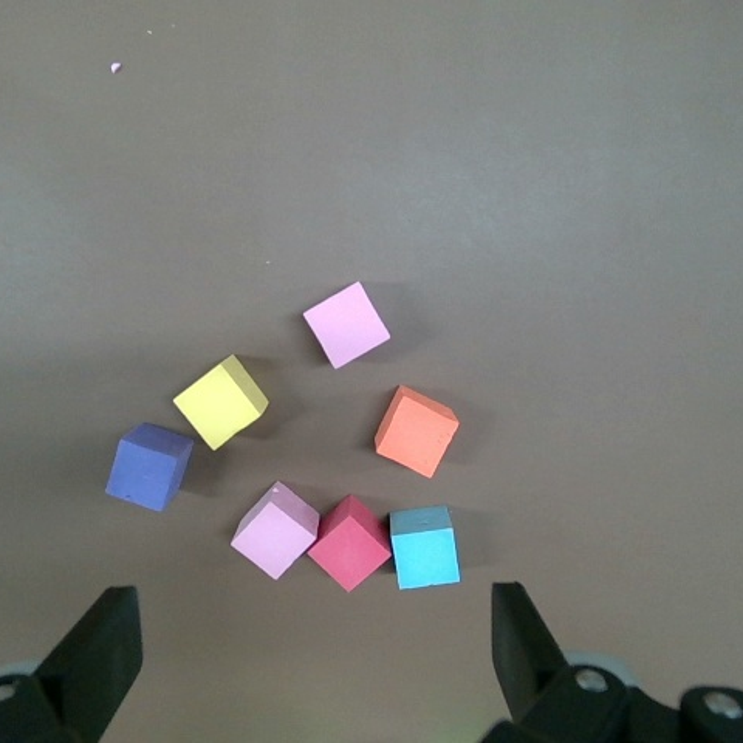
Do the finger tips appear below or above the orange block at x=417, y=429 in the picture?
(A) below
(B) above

A

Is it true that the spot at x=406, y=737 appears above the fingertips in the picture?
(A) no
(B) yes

A

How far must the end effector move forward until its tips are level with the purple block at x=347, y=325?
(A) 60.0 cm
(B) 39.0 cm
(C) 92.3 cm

B

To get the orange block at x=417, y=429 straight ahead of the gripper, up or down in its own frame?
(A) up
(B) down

B

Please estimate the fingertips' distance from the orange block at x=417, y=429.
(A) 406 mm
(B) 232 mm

A

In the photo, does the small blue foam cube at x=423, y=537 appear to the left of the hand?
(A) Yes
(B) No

B

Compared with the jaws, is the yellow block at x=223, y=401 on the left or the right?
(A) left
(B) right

A

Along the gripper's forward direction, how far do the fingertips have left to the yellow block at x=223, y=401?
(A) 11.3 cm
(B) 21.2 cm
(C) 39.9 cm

C

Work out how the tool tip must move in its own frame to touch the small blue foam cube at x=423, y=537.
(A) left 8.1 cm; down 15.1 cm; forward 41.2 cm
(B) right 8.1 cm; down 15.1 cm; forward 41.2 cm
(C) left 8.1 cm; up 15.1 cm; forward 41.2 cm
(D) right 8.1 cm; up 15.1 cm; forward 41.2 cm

B

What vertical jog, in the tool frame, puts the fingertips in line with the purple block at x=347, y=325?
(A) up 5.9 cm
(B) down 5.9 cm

A

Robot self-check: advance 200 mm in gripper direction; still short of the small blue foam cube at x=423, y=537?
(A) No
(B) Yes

B

